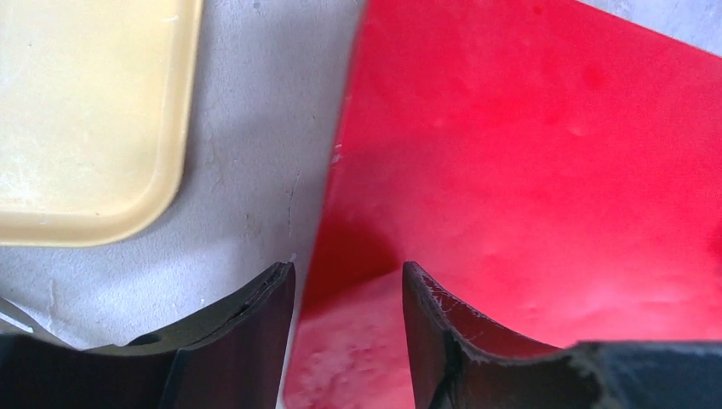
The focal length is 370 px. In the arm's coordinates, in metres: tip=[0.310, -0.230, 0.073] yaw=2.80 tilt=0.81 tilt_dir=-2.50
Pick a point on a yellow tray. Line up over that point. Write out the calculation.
Yellow tray: at (99, 55)
Where the gripper would land: (295, 236)
Offset right in the image ≈ -0.079 m
Offset up in the image ≈ 0.083 m
Image right, in the arm's axes = (cos(yaw), sin(yaw)) = (cos(2.80), sin(2.80)) = (-0.942, 0.335)
Image up, in the arm's axes = (-sin(yaw), cos(yaw)) = (-0.335, -0.942)
Move = offset right × image right + offset up × image up = -0.079 × (-0.942, 0.335) + 0.083 × (-0.335, -0.942) = (0.047, -0.105) m
Target = tip + move = (0.310, -0.230) + (0.047, -0.105) = (0.357, -0.335) m
Distance to move = √(0.047² + (-0.105)²) = 0.115 m
Lined up before moving (within 0.02 m)? 0.115 ≥ 0.02, so no
